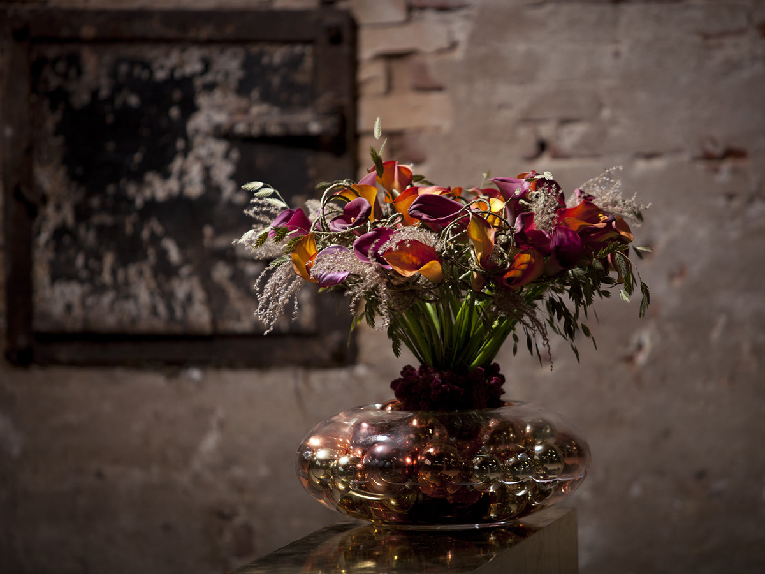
The distance separating the flower bouquet at (448,330) and the glass bowl vase at (443,465) is roughly 0.6 ft.
The distance separating the brick at (406,111) and the dark metal panel at (176,24) is roughly 1.6 ft.
In the real world, the longest dimension of the glass bowl vase at (443,465) is about 1.1 ft.
The depth of the glass bowl vase at (443,465) is 3.9 ft.
